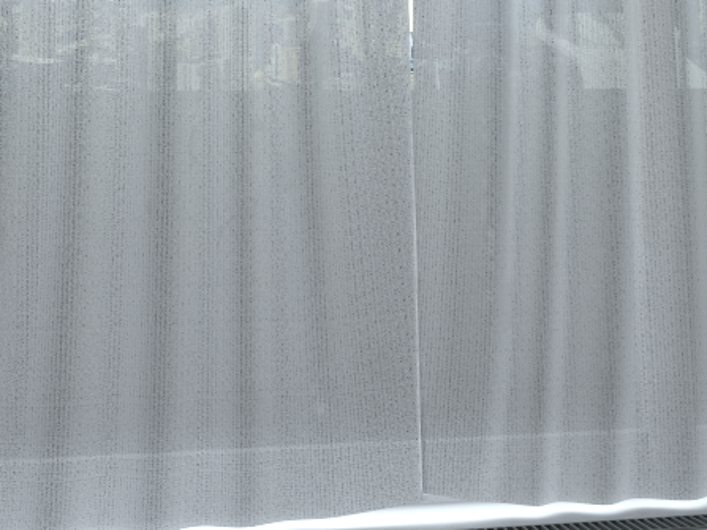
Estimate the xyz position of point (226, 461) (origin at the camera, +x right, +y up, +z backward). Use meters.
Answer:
(-0.21, -0.33, -2.54)

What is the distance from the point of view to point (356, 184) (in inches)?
101

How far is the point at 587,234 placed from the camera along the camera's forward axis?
8.58 feet

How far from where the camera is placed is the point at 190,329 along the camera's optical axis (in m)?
2.54

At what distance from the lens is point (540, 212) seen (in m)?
2.58

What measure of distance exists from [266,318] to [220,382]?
0.44ft

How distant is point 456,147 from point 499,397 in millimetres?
458

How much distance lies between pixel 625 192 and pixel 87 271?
98cm

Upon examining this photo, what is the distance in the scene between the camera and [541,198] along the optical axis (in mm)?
2581

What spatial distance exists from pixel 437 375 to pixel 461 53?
59 cm

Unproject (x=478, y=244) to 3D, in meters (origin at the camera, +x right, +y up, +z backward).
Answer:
(0.23, 0.04, -2.56)

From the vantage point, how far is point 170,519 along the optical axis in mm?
2519

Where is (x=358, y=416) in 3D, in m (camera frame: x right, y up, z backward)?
(0.01, -0.26, -2.56)

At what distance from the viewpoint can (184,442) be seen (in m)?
2.54

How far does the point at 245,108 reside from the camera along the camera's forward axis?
8.29ft

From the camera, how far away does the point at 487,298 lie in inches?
101

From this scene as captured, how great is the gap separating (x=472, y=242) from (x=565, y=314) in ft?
0.75

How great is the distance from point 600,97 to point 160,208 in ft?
2.73
